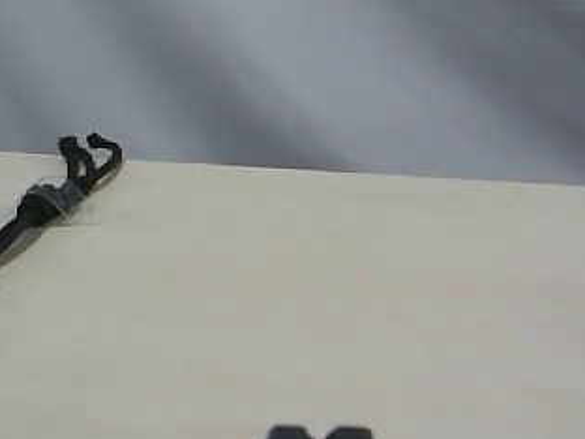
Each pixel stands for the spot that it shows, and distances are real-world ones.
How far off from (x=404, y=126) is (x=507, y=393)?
0.586 m

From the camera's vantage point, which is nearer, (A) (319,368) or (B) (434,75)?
(A) (319,368)

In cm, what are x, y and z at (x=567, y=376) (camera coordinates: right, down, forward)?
(14.2, 8.1, 47.4)

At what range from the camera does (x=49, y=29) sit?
42.53 inches

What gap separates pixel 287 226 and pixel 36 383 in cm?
22.2

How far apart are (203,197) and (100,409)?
25.7cm

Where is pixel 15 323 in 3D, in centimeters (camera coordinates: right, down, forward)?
(-15.9, 6.0, 53.2)

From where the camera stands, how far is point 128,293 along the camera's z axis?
560 millimetres

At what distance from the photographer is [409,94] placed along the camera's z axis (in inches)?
39.40

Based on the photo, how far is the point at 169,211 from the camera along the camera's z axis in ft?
2.178

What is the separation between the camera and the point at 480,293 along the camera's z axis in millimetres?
551

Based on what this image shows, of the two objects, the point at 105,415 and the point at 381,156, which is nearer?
the point at 105,415

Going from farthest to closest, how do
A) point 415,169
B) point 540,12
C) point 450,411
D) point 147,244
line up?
point 415,169, point 540,12, point 147,244, point 450,411

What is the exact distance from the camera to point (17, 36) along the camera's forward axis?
1096 mm

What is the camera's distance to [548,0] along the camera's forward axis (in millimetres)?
928

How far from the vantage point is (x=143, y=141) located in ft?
3.629

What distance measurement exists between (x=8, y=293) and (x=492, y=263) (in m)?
0.301

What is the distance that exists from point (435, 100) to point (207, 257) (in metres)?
0.475

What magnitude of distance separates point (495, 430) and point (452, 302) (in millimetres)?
118

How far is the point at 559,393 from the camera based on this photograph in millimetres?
461

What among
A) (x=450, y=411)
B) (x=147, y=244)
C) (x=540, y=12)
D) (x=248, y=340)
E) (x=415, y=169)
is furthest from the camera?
(x=415, y=169)

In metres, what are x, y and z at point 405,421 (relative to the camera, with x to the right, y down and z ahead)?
(0.055, 0.098, 0.443)

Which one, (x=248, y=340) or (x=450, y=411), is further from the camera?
(x=248, y=340)
